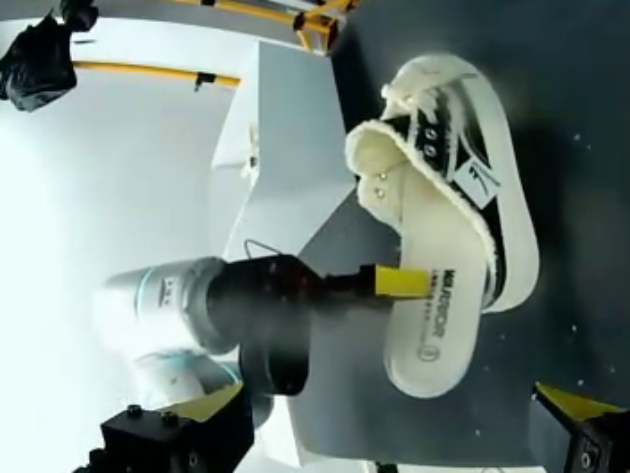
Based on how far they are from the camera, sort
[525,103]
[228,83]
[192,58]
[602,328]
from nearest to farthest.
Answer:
1. [602,328]
2. [525,103]
3. [228,83]
4. [192,58]

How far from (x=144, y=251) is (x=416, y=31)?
1.471 meters

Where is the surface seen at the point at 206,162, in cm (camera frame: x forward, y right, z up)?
(182.4, -55.2, 37.0)

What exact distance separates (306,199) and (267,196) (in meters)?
0.059

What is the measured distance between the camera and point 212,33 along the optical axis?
195.2cm

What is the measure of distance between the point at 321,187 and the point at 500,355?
0.323 m

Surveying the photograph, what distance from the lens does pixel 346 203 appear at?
0.551 meters

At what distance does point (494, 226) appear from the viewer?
0.244 metres

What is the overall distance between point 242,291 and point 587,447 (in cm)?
27.9

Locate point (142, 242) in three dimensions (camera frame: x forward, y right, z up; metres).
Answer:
(1.565, -0.777, -0.016)

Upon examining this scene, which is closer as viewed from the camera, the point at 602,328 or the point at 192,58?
the point at 602,328

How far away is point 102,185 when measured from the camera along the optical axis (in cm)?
157.1

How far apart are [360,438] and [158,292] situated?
1.142 ft

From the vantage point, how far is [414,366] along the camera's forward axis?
24.9cm

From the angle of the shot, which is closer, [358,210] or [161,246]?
[358,210]

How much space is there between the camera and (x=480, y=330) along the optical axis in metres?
0.307

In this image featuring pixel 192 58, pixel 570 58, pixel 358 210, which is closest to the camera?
pixel 570 58

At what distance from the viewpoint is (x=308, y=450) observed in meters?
0.667

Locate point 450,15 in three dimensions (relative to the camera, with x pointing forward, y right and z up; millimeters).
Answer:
(360, 140, 258)

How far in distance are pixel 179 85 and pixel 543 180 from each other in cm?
207.2

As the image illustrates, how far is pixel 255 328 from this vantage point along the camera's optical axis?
290 mm

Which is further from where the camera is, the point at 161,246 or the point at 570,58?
the point at 161,246

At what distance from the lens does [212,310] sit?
328 millimetres
